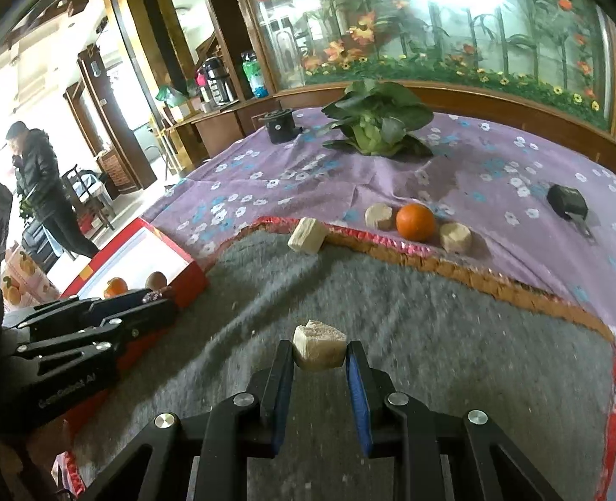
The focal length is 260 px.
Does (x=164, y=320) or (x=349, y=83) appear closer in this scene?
(x=164, y=320)

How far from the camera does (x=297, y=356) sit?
11.3 centimetres

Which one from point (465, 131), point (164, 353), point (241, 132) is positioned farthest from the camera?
point (241, 132)

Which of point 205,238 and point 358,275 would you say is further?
point 205,238

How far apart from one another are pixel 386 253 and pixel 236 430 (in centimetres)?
17.7

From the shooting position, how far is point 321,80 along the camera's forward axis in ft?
3.848

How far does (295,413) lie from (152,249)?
30.0 cm

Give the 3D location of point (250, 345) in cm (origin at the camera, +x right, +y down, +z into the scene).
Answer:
(-4.3, 6.9, 18.1)

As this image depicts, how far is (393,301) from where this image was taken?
17.9cm

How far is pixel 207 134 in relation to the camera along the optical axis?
1.559 meters

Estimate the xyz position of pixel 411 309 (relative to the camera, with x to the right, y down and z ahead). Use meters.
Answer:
(0.072, 0.040, 0.170)

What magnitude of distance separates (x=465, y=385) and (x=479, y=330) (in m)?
0.041

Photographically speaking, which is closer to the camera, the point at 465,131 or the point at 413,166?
the point at 413,166

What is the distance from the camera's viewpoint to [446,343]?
0.146 metres

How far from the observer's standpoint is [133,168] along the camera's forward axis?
2.975 m

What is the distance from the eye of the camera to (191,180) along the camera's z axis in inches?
18.49

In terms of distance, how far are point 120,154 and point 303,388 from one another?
4.058 m

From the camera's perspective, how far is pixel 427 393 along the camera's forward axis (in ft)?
0.418

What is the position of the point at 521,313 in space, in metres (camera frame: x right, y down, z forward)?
(0.153, 0.040, 0.138)

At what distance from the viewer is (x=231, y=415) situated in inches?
2.47

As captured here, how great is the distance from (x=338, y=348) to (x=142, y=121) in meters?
4.896

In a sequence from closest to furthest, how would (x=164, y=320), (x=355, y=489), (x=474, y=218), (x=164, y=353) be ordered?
(x=355, y=489), (x=164, y=320), (x=164, y=353), (x=474, y=218)

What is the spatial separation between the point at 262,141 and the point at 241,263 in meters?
0.391
